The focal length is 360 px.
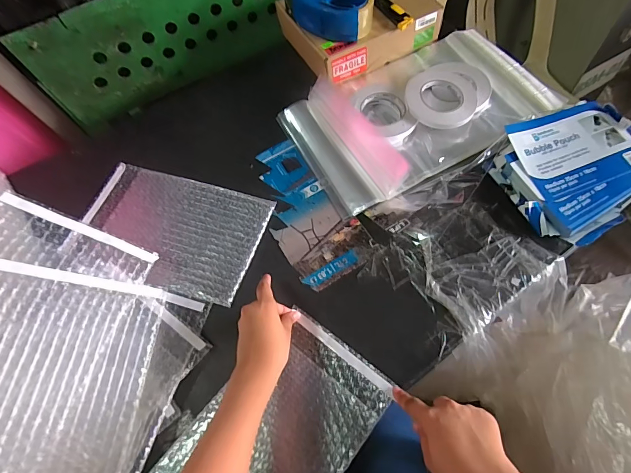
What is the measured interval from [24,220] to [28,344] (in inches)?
6.11

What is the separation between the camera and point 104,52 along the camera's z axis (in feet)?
2.490

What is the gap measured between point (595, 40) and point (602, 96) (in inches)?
21.54

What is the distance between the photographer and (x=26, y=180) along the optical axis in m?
0.686

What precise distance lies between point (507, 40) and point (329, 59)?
81.6 cm

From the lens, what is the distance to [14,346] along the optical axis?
437 mm

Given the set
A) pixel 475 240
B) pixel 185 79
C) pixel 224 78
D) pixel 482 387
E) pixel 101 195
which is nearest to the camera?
pixel 475 240

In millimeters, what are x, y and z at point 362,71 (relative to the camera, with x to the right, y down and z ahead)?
(96, -322, 702)

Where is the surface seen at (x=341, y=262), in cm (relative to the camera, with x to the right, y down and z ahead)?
(4.2, 4.1, 55.9)

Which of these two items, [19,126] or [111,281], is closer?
[111,281]

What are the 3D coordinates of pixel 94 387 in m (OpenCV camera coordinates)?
(-0.252, 0.175, 0.451)

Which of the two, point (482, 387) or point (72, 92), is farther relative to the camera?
point (72, 92)

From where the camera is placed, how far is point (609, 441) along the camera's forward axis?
1.398 feet

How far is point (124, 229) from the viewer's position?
0.618m

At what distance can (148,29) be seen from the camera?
762 mm

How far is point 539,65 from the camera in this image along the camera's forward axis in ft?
3.486

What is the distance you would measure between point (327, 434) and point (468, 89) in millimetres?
605

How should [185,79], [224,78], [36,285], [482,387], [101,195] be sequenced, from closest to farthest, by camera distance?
[36,285] < [482,387] < [101,195] < [224,78] < [185,79]

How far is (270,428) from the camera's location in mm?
469

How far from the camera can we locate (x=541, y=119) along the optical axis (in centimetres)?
58.1

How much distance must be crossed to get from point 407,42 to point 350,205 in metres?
0.364

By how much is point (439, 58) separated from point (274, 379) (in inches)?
26.48

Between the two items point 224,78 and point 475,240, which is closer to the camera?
point 475,240
